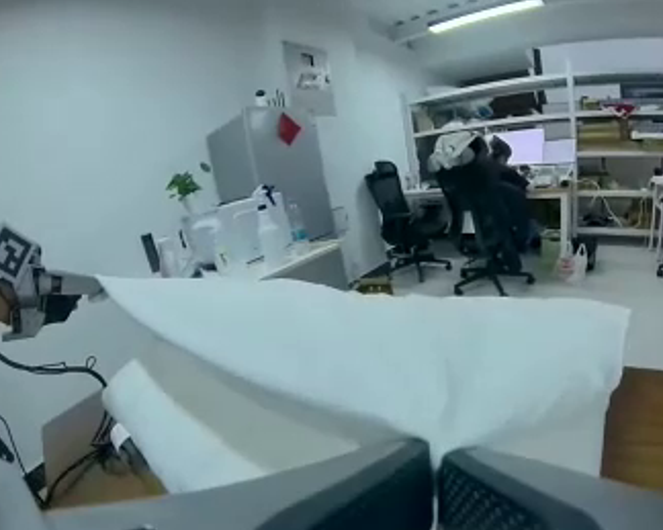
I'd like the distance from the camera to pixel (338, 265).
The camera is 4.4 ft from pixel (338, 265).
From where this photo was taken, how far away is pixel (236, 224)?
I'd say 4.2 ft.
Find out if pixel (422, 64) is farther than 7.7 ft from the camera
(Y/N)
Y
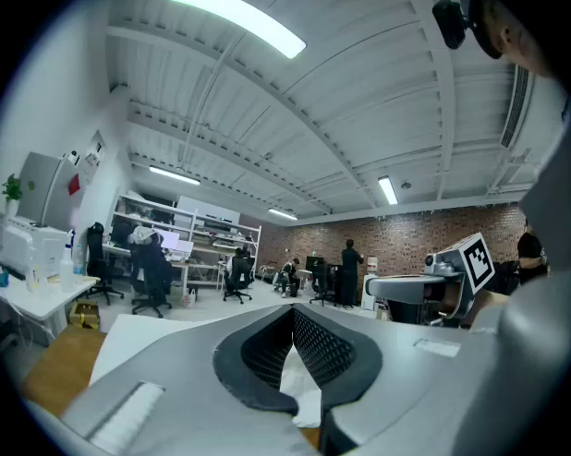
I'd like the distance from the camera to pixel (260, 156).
The camera is 8.0 ft from pixel (260, 156).
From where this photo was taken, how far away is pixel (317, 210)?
I'd say 15.6 ft.
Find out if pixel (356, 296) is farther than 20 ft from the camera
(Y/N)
N
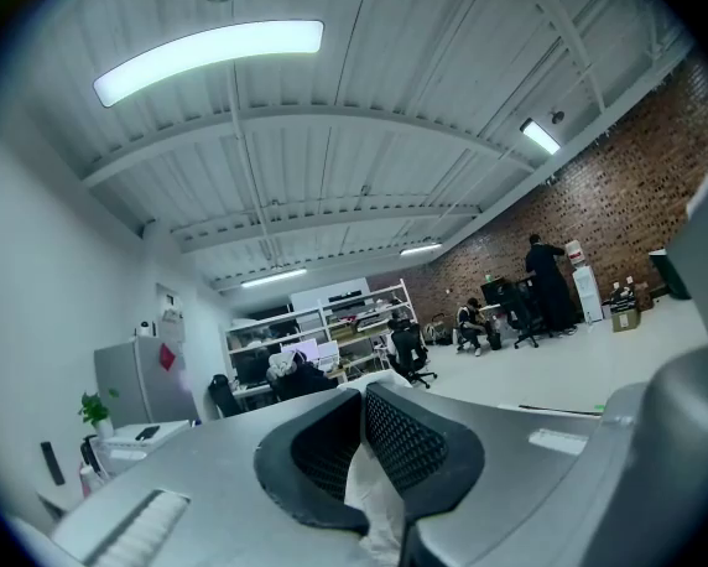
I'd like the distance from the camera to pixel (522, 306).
The camera is 7.5 ft from pixel (522, 306).
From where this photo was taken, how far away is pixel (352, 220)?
I'd say 8.7 ft.
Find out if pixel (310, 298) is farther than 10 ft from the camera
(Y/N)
Y
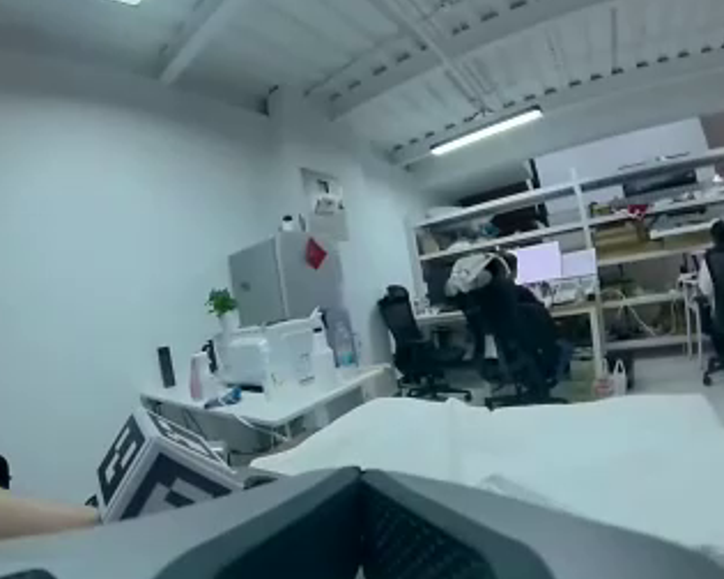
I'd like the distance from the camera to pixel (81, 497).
The camera is 4.1 ft from pixel (81, 497).
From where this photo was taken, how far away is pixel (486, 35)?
I'd say 6.9 ft.
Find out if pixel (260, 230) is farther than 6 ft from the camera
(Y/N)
Y
